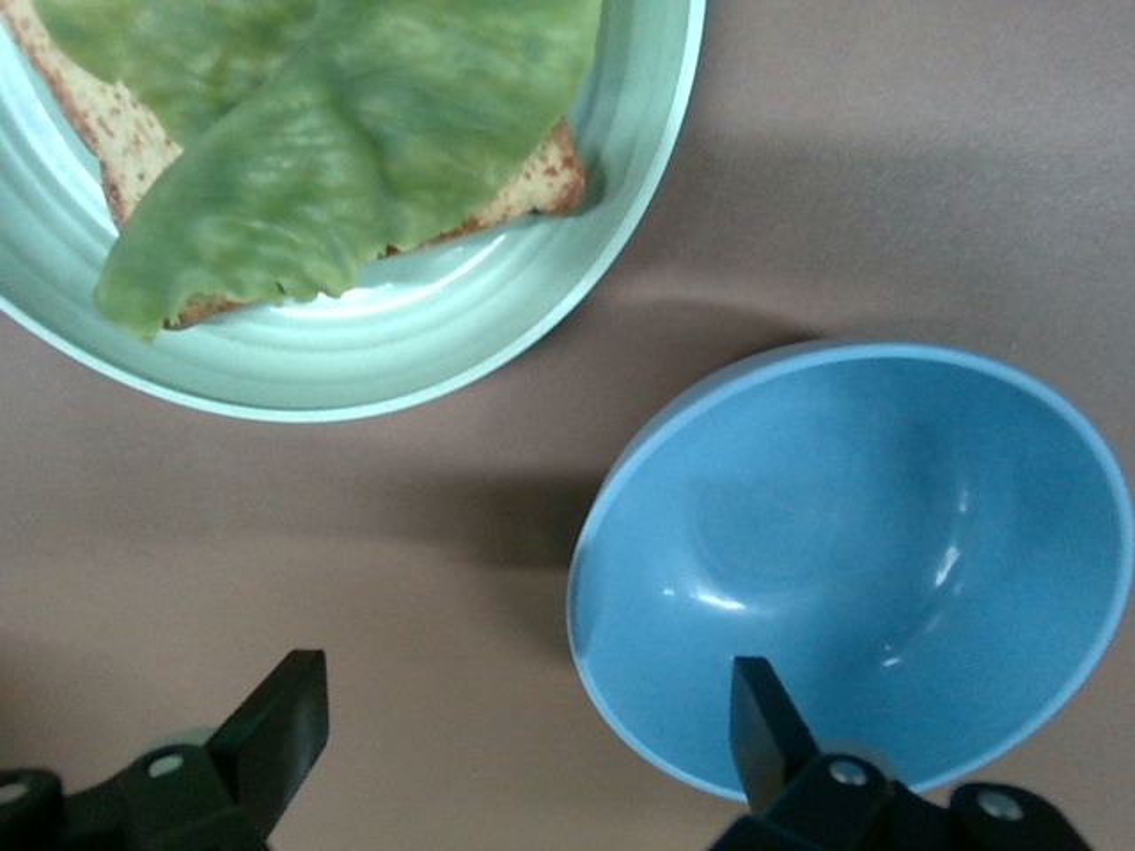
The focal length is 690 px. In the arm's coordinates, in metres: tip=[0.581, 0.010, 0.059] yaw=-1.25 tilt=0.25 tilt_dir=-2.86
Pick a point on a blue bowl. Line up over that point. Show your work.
Blue bowl: at (884, 518)
Spot straight below the gripper: (543, 556)
Error right in the picture: about 0.104 m
Error up in the picture: about 0.018 m
Picture right, in the arm's axes = (cos(yaw), sin(yaw)) = (cos(-1.25), sin(-1.25)) = (0.315, -0.949)
Picture up, in the arm's axes = (-sin(yaw), cos(yaw)) = (0.949, 0.315)
Move = error right * picture right + error up * picture up = 0.104 * (0.315, -0.949) + 0.018 * (0.949, 0.315) = (0.050, -0.093) m
Target = tip + move = (0.581, 0.010) + (0.050, -0.093) = (0.631, -0.083) m
Length of the move = sqrt(0.050^2 + (-0.093)^2) = 0.106 m
Lined up already (within 0.02 m)? 0.106 >= 0.02, so no
